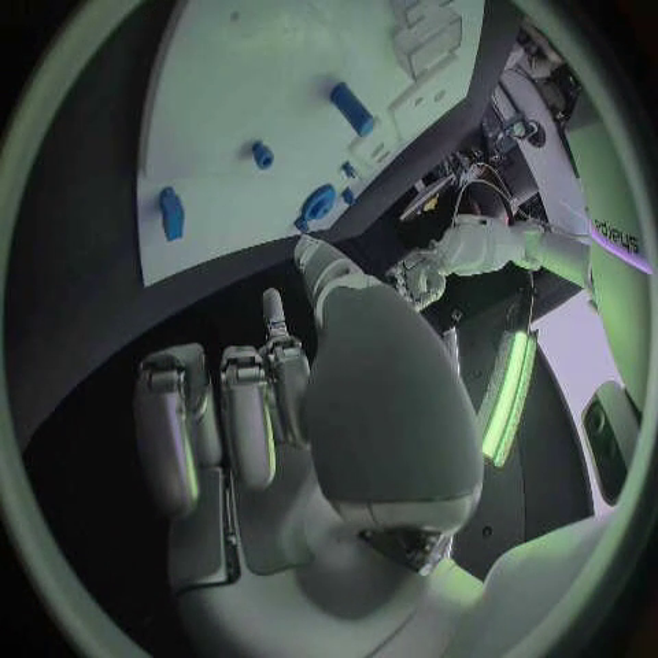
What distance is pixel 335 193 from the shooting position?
0.263 m

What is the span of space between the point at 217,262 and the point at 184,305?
8.5 cm

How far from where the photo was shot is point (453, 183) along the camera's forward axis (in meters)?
1.141

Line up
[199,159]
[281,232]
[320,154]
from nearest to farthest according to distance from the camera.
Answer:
1. [199,159]
2. [320,154]
3. [281,232]

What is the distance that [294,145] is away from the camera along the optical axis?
0.134m

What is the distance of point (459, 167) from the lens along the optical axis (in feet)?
3.052

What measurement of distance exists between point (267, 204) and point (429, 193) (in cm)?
163.8

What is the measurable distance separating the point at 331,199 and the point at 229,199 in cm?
16.7

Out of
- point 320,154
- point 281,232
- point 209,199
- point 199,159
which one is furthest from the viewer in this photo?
point 281,232

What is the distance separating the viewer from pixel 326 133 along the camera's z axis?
0.471ft

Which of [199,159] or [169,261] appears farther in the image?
[169,261]

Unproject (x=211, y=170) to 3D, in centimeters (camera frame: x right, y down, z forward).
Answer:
(-8.0, -9.0, 9.9)

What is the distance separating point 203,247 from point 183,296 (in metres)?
0.099

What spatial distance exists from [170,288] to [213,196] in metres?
0.131

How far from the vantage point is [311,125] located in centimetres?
12.2

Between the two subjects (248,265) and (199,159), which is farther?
(248,265)

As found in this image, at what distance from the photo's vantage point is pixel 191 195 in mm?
105

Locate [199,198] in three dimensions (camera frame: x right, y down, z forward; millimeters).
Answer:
(-100, -84, 114)

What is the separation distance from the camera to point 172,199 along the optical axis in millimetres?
85

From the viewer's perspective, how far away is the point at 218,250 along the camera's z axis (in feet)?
0.663

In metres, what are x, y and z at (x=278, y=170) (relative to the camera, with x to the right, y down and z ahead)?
(-0.044, -0.124, 0.154)

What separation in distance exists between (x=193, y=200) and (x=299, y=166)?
0.368 ft

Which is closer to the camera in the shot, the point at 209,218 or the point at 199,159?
the point at 199,159
